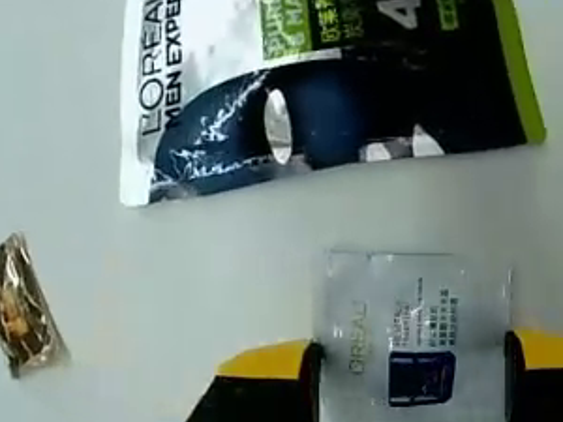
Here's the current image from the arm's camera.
### what depth is the spot at pixel (404, 406) at
I need it in centimeters. A rough figure will do. Format: JSON
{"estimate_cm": 12}

### Next, the distance between the spot at pixel (289, 295) and the glossy face-mask sachet seen at (329, 45). I need it in centimeters. A rough figure will do. Format: JSON
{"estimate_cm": 9}

### Report the point-to-point distance between the spot at pixel (419, 327) and the spot at pixel (539, 158). I need it in centimeters. A rough figure will do. Format: JSON
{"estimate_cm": 7}

### Is the spot at pixel (539, 158) or is the spot at pixel (280, 385) the farther one from the camera? Format: JSON
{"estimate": "spot at pixel (539, 158)"}

### depth from camera for the glossy face-mask sachet seen at (329, 45)
I need it in centimeters. A rough figure will do. Format: JSON
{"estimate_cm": 13}

